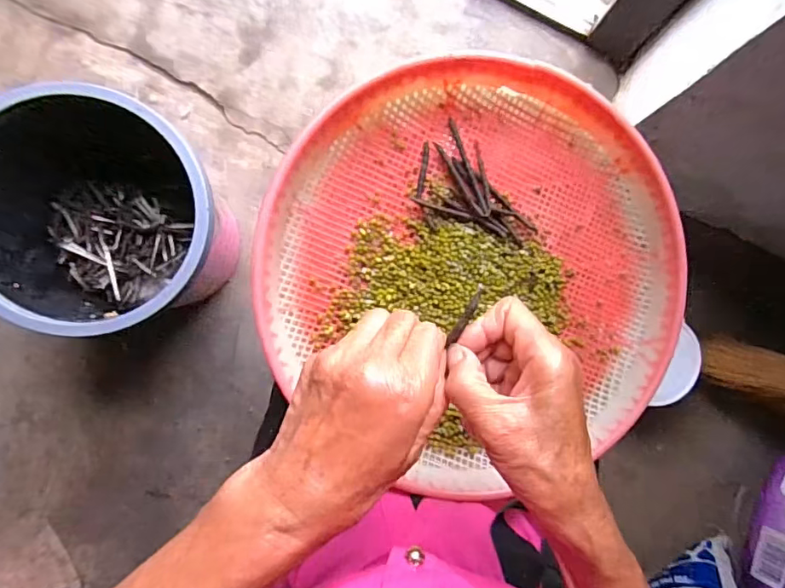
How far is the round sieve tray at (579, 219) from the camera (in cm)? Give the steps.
Endpoints: (468, 52), (468, 498)
Physical span ≈ 37.3 cm
Span in pixels = 498 - 52 = 446 px
Focal length ≈ 520 px
Depth = focal length × physical span / span in pixels = 520 × 37.3 / 446 = 43.5 cm
